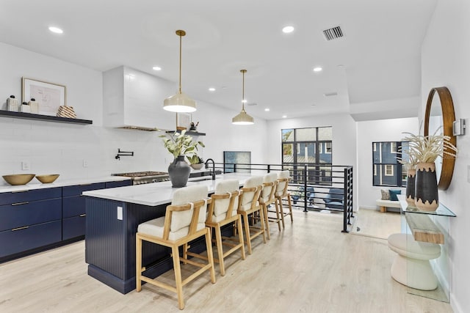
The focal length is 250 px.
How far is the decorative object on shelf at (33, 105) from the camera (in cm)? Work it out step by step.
Opposite edges: (32, 98), (35, 113)
Physical span ≈ 22.2 cm
Apparent span = sqrt((35 - 32)^2 + (113 - 98)^2) = 15 px
Depth = focal length * physical span / apparent span = 250 * 22.2 / 15 = 370.0 cm
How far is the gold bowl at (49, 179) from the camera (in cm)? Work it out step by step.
Opposite edges: (35, 177), (59, 175)
Physical span ≈ 33.7 cm
Apparent span = sqrt((59 - 35)^2 + (177 - 175)^2) = 24 px
Depth = focal length * physical span / apparent span = 250 * 33.7 / 24 = 351.0 cm
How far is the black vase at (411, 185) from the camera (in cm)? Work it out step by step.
Opposite edges: (411, 168), (410, 206)
Physical span ≈ 37.1 cm
Apparent span = sqrt((411 - 410)^2 + (206 - 168)^2) = 38 px
Depth = focal length * physical span / apparent span = 250 * 37.1 / 38 = 244.1 cm
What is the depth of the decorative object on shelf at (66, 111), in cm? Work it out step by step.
Opposite edges: (56, 113), (76, 115)
Physical span ≈ 30.6 cm
Apparent span = sqrt((76 - 56)^2 + (115 - 113)^2) = 20 px
Depth = focal length * physical span / apparent span = 250 * 30.6 / 20 = 382.5 cm
